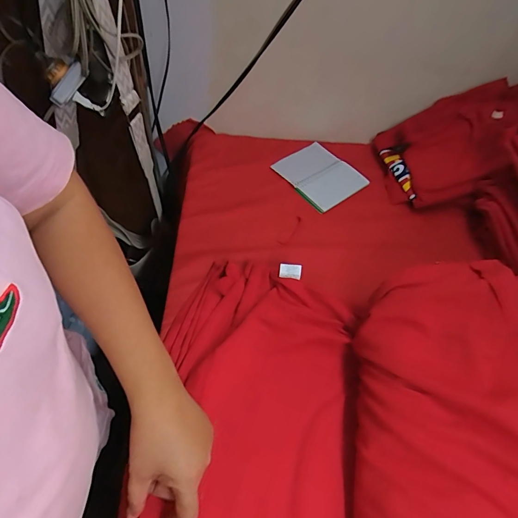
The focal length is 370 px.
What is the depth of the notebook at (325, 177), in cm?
76.9
